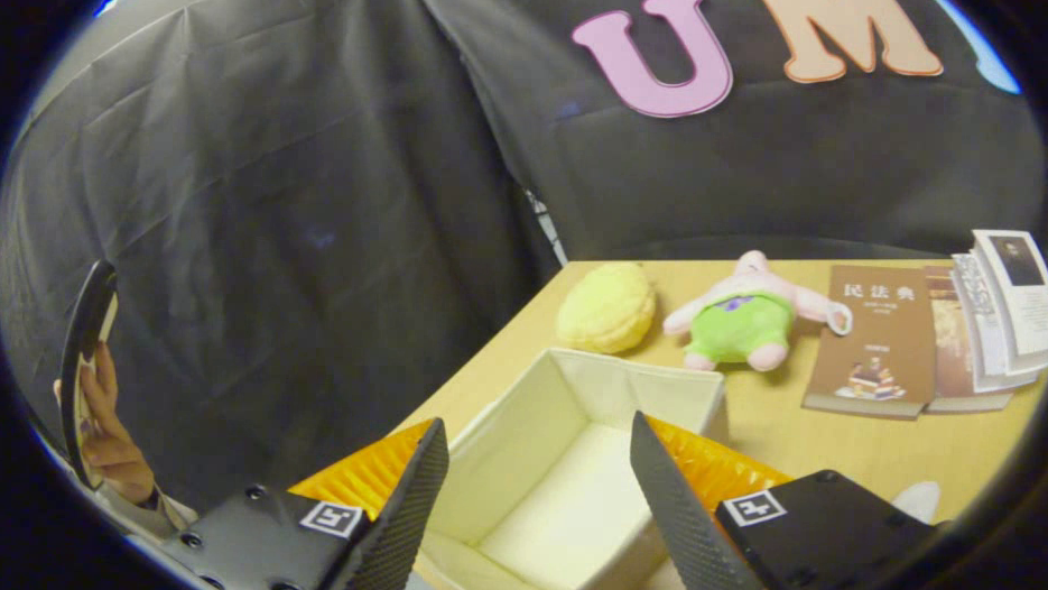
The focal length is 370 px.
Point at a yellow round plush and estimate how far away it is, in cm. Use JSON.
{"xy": [606, 309], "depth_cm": 53.1}
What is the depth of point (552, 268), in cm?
108.7
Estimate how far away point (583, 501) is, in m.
0.341
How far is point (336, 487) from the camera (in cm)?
7.9
